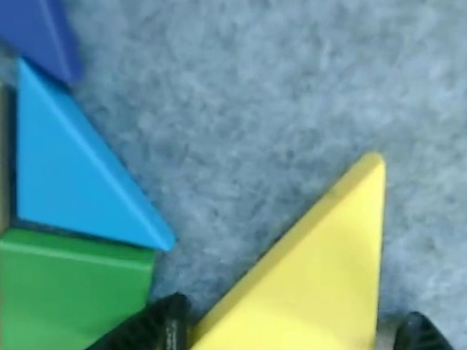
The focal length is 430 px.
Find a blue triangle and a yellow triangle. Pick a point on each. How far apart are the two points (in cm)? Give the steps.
Blue triangle: pixel (75, 187), depth ≈ 8.9 cm
Yellow triangle: pixel (289, 336), depth ≈ 10.8 cm
Offset in the image plane ≈ 6.0 cm
Depth offset = 10.8 - 8.9 = 1.9 cm
Distance = sqrt(offset in the image plane^2 + depth offset^2) = sqrt(6.0^2 + 1.9^2) = 6.3 cm
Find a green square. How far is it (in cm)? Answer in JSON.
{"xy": [66, 288], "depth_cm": 10.2}
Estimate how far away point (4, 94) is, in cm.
8.7
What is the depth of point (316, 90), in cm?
8.6
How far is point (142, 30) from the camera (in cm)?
8.2
